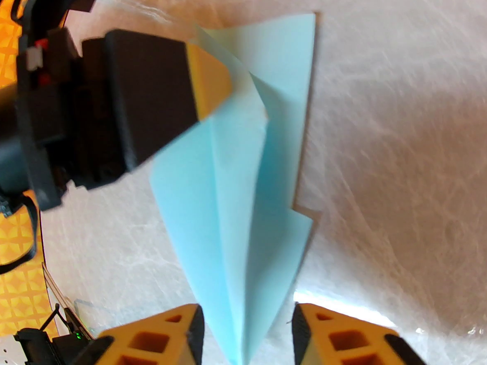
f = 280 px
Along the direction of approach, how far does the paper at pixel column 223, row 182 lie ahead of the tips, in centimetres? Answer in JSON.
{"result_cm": 7.8}
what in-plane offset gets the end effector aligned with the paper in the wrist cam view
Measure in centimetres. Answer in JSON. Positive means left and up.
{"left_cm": 1.2, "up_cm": 0.6}
